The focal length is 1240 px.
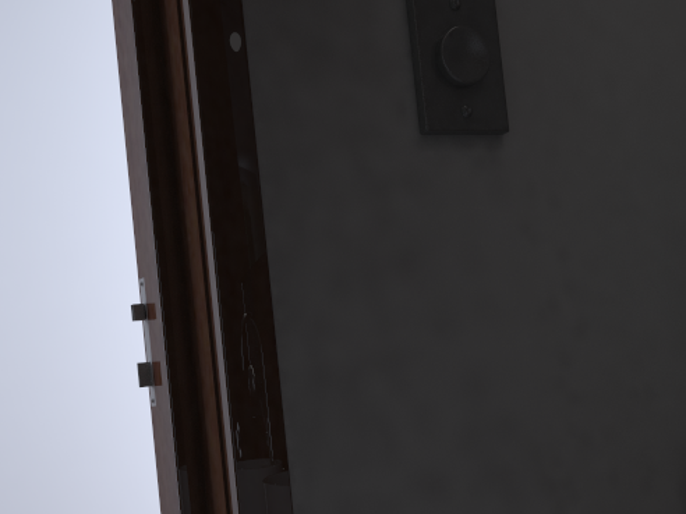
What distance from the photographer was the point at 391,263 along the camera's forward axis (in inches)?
51.4

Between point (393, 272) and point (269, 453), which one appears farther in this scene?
point (393, 272)

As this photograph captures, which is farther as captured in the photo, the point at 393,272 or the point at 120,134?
the point at 120,134

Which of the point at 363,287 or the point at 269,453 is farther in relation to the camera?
the point at 363,287

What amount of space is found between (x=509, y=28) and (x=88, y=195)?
1.59m

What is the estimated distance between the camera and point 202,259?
1231 mm

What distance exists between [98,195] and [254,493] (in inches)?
68.4

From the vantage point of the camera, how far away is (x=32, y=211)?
2744mm

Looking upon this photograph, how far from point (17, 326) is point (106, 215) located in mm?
334

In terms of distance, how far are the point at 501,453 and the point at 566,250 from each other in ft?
0.81

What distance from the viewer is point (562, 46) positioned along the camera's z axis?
1.45m

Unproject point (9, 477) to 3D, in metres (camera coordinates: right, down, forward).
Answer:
(-0.73, 0.48, 2.63)

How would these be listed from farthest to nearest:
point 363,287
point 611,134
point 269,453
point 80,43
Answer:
1. point 80,43
2. point 611,134
3. point 363,287
4. point 269,453

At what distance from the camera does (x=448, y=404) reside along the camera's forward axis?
131 cm

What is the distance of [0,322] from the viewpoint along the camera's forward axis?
8.76 ft

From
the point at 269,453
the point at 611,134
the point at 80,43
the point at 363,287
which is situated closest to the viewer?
the point at 269,453

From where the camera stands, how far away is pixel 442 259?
1337mm

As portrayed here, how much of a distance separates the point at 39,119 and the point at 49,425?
27.3 inches

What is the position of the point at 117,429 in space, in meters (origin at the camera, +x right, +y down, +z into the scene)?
(-0.51, 0.39, 2.76)

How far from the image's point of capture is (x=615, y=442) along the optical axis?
1.41m

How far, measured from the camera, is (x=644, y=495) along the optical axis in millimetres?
1416

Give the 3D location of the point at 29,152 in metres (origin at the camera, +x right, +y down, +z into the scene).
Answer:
(-0.70, -0.24, 2.76)

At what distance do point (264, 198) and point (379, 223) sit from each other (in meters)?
0.13
